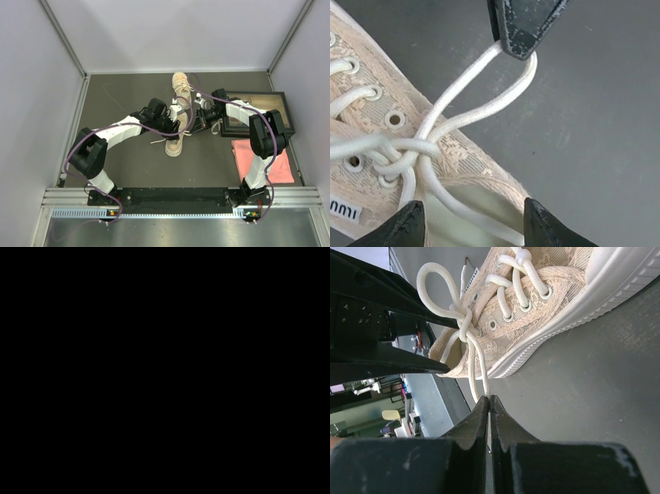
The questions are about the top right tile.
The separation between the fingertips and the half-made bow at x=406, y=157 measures 0.034 m.
